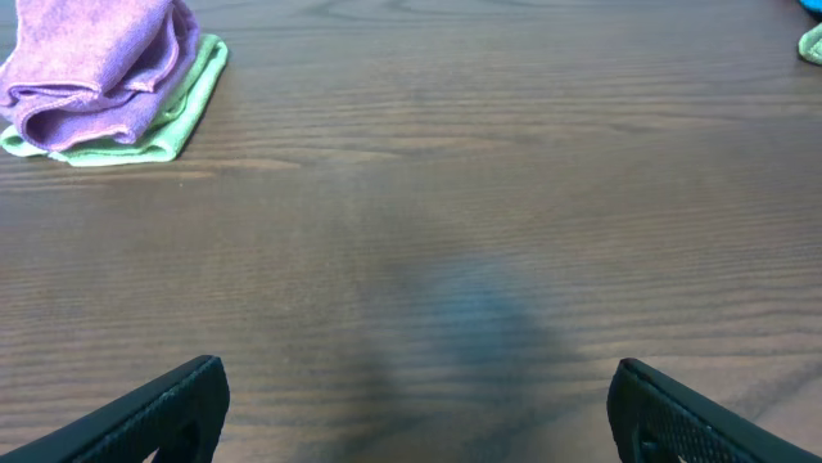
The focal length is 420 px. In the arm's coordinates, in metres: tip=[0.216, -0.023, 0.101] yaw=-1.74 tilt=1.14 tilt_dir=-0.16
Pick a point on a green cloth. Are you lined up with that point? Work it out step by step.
Green cloth: at (158, 147)
Going straight down, the gripper lands: below the picture
Gap right in the picture ≈ -0.193 m
Gap up in the picture ≈ 0.208 m
Picture right, in the arm's axes = (cos(yaw), sin(yaw)) = (cos(-1.74), sin(-1.74)) = (-0.168, -0.986)
Picture up, in the arm's axes = (-sin(yaw), cos(yaw)) = (0.986, -0.168)
Move = gap right * picture right + gap up * picture up = -0.193 * (-0.168, -0.986) + 0.208 * (0.986, -0.168) = (0.238, 0.155) m
Target = tip + move = (0.216, -0.023) + (0.238, 0.155) = (0.454, 0.132) m
Distance to move = sqrt(0.238^2 + 0.155^2) = 0.284 m
Lined up (within 0.02 m)? 0.284 >= 0.02, so no
